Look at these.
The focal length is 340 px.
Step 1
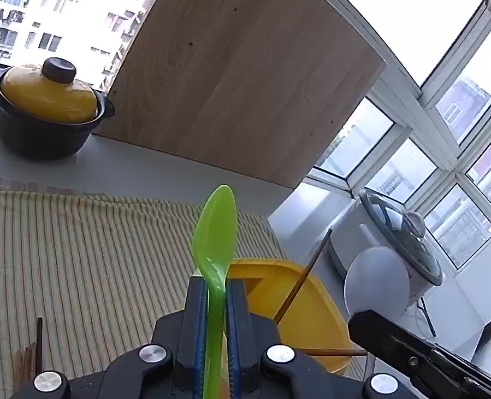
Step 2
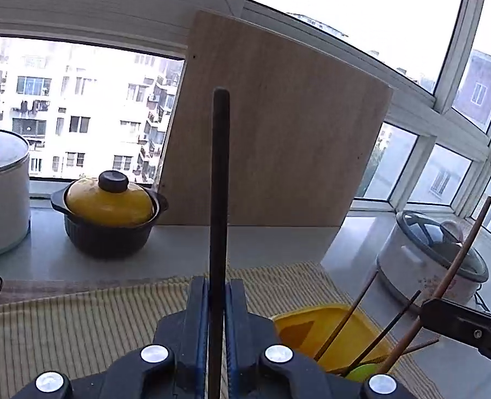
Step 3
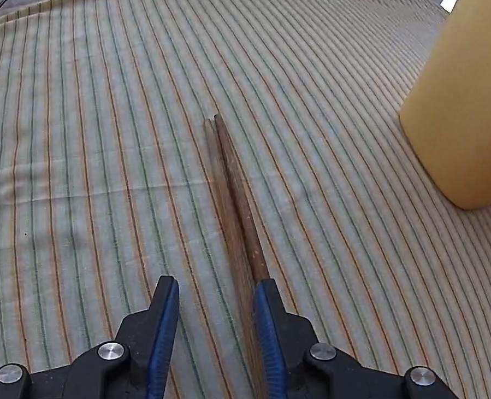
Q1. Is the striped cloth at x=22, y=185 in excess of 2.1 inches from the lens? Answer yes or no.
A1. yes

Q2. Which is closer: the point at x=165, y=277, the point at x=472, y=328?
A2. the point at x=165, y=277

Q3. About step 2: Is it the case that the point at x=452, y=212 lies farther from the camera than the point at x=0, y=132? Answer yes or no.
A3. yes

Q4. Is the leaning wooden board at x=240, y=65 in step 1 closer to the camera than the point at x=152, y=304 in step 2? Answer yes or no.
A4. no

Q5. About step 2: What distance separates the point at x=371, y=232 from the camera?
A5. 39.3 inches

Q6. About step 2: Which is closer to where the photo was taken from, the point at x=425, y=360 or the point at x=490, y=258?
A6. the point at x=425, y=360

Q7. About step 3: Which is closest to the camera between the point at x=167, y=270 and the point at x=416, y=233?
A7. the point at x=167, y=270

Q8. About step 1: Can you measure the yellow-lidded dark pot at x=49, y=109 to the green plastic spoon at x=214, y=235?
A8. 13.5 inches

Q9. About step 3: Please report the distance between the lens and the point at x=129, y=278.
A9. 5.0 inches

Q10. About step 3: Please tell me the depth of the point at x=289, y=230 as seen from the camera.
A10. 6.1 inches

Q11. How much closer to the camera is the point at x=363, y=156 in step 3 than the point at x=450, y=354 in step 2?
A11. 14.7 inches

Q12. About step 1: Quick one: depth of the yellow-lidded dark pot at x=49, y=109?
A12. 14.0 inches

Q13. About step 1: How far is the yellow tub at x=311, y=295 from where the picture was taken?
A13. 12.2 inches

